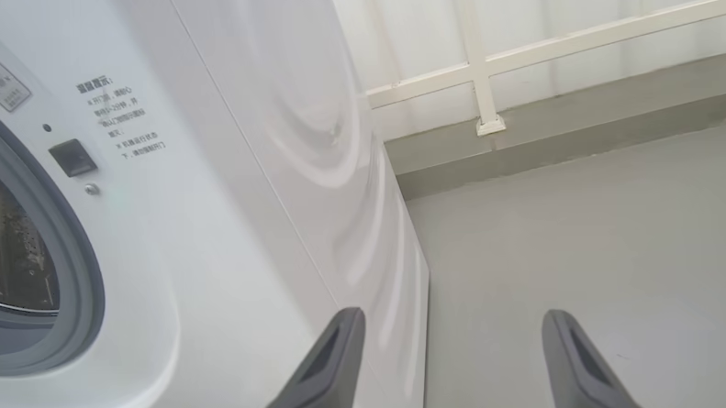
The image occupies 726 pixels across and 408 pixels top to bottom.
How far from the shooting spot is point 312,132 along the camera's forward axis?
18.48 inches

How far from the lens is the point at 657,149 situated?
3.135 ft

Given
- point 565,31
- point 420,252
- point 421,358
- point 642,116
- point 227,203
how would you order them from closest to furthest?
point 227,203, point 421,358, point 420,252, point 642,116, point 565,31

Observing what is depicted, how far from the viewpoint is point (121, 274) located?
1.257 feet

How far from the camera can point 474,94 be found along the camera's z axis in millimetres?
1231

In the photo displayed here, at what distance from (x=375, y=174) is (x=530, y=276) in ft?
1.09

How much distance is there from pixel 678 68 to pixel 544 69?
34.6cm

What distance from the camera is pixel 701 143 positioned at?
914 mm

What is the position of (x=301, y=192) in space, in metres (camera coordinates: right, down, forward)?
(-0.052, -0.009, 0.407)

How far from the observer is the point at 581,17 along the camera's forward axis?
3.566ft

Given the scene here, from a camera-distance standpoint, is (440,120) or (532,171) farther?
(440,120)

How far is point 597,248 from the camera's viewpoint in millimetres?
749

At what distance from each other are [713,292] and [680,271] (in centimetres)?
6.4

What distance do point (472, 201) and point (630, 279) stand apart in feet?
1.51

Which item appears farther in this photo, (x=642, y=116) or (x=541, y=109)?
(x=541, y=109)

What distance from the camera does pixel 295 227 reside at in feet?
1.25

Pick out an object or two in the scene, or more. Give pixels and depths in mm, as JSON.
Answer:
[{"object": "white railing", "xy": [485, 62], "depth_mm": 1134}, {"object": "washing machine", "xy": [220, 149], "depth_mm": 317}]

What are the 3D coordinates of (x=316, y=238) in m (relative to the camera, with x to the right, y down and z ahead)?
(-0.041, 0.032, 0.411)
